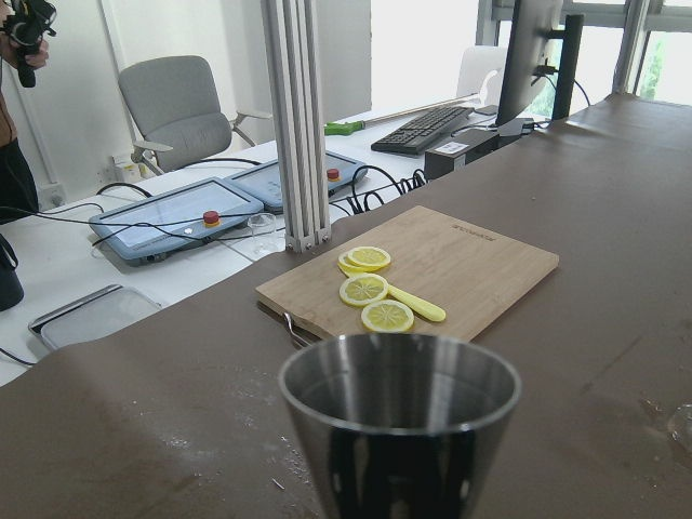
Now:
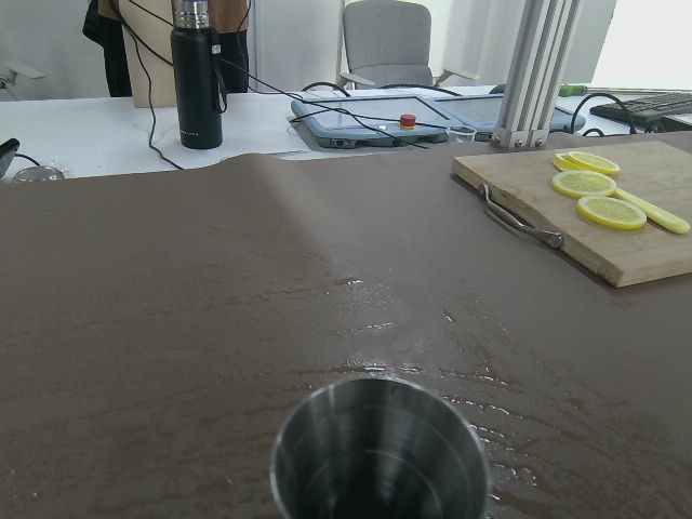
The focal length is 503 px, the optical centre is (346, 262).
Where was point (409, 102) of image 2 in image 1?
[208, 188]
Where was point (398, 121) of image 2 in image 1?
[202, 219]
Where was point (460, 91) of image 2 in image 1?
[255, 156]
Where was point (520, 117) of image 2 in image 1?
[303, 226]
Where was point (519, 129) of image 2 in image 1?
[305, 234]
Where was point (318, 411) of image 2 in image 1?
out of view
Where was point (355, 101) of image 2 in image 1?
[155, 201]
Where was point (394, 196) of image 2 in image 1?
[210, 351]
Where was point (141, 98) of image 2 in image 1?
out of view
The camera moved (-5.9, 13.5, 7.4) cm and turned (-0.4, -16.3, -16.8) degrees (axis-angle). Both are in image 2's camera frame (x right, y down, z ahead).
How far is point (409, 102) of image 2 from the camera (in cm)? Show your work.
Same point in image 1: (208, 188)
Lens distortion: small
Without the rotation = (208, 188) rotated by (0.4, 16.3, 16.8) degrees = (379, 172)
Disparity in y = 172 - 102 = 70 px
Pixels from centre = 172 - 262 = -90 px
Depth = (focal length * move down - pixels from centre * move ahead) / disparity = (503 * 13.5 - (-90) * 7.4) / 70 = (6790.5 - (-666)) / 70 = 7456.5 / 70 = 106.5 cm
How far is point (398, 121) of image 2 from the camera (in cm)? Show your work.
Same point in image 1: (202, 219)
Lens distortion: small
Without the rotation = (202, 219) rotated by (0.4, 16.3, 16.8) degrees = (365, 199)
Disparity in y = 199 - 121 = 78 px
Pixels from centre = 199 - 262 = -63 px
Depth = (focal length * move down - pixels from centre * move ahead) / disparity = (503 * 13.5 - (-63) * 7.4) / 78 = (6790.5 - (-466.2)) / 78 = 7256.7 / 78 = 93.0 cm
